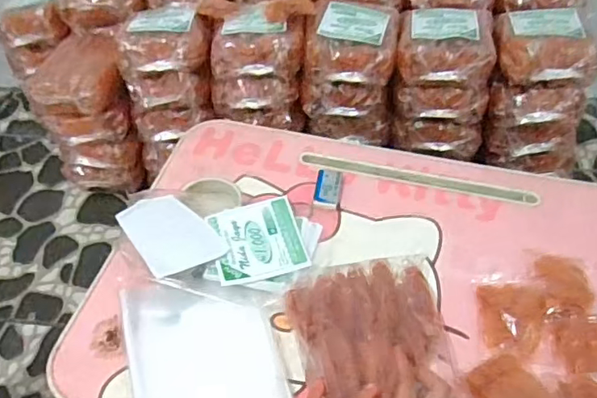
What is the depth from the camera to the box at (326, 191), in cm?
63.9
